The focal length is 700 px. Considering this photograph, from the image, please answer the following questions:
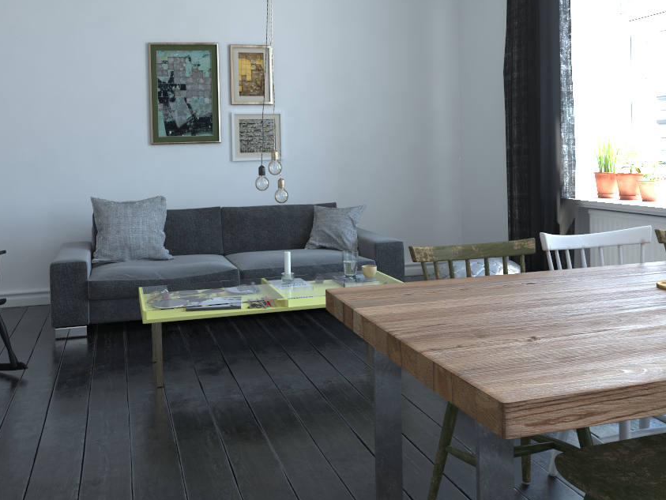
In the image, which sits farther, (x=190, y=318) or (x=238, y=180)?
(x=238, y=180)

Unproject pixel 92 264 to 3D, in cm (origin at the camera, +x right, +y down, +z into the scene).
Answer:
(-174, 10, 504)

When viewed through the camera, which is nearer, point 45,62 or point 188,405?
point 188,405

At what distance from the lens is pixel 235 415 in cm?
311

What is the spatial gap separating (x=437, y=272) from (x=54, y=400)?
2.03 meters

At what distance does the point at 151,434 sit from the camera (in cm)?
293

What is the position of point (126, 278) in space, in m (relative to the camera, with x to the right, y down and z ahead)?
(-1.31, 0.18, 4.46)

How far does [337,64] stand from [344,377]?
3.18m

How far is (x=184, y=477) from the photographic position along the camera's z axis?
8.35 feet

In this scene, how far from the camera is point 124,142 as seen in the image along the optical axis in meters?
5.43

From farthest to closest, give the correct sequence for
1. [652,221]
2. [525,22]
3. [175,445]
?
[525,22] > [652,221] > [175,445]

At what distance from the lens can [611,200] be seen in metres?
4.60

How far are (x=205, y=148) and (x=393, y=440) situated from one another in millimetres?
3987

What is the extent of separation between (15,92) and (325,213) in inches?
99.8

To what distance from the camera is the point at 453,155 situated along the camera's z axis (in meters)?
6.30

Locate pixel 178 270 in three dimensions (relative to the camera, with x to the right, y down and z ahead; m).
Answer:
(-1.02, 0.13, 4.63)

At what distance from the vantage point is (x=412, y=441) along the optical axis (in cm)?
281

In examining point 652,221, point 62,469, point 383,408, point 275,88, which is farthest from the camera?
point 275,88

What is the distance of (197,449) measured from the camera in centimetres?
276

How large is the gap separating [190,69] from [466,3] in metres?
2.49

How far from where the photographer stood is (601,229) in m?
4.60

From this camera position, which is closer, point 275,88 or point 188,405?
point 188,405

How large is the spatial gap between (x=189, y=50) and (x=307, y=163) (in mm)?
1356
